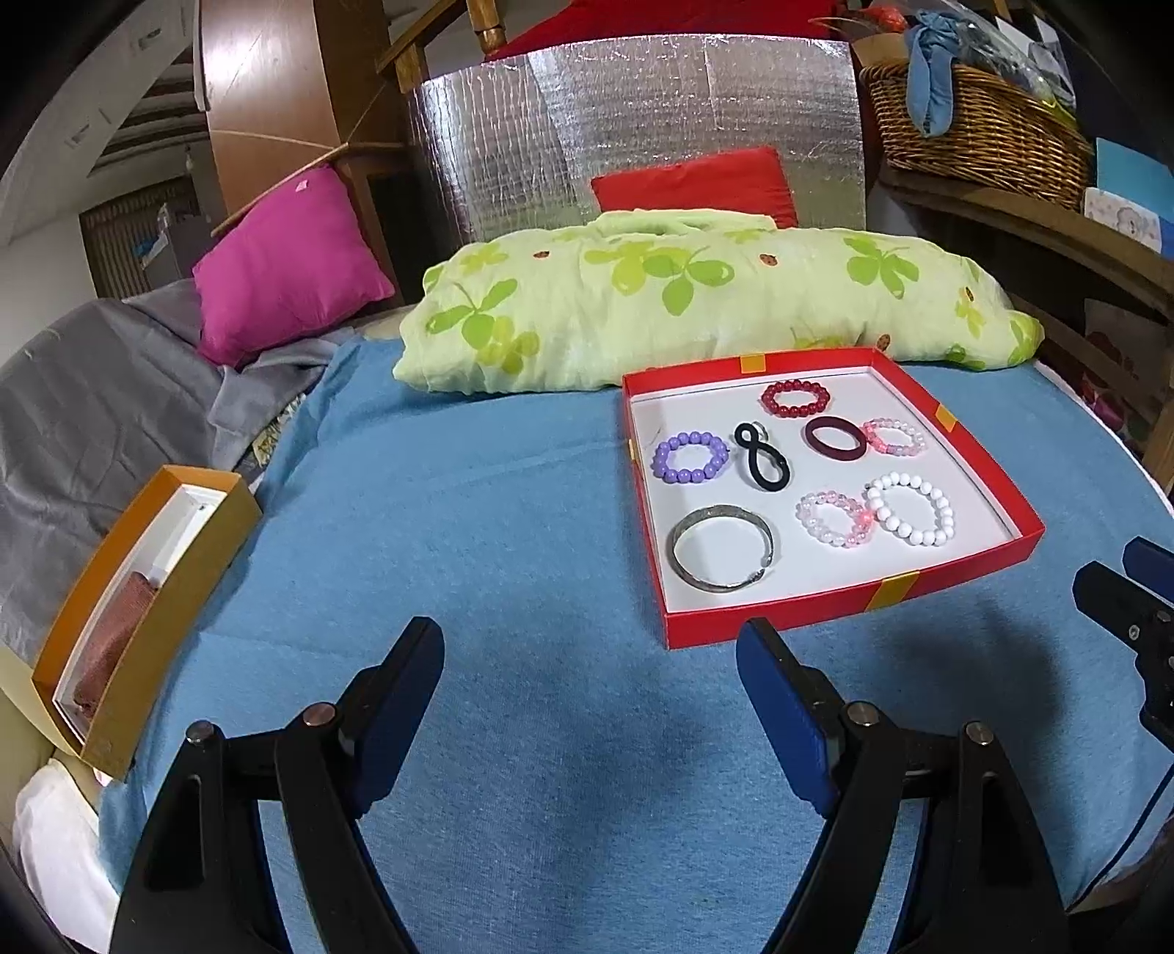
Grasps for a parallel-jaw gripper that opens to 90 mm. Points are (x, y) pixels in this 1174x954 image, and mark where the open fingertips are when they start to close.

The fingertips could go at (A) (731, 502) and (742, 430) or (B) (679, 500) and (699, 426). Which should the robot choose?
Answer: B

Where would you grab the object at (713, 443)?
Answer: [[684, 426], [701, 500]]

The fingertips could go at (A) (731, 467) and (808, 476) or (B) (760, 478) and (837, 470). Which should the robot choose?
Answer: A

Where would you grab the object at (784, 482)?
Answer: [[732, 464], [796, 456]]

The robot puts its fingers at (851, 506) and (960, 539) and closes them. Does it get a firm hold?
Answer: No

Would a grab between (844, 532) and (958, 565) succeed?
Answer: No

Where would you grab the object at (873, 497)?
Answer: [[854, 493], [959, 528]]

